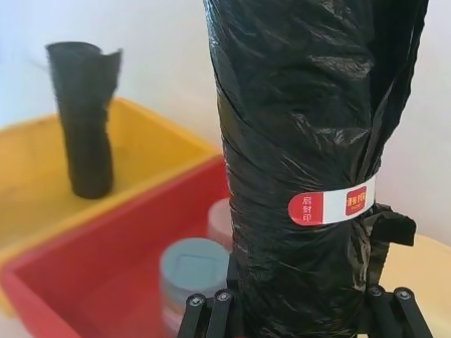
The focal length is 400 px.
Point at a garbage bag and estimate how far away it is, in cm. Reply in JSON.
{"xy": [84, 73], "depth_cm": 35.2}
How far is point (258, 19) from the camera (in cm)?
8.2
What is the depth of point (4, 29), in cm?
70.1
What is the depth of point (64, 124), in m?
0.382
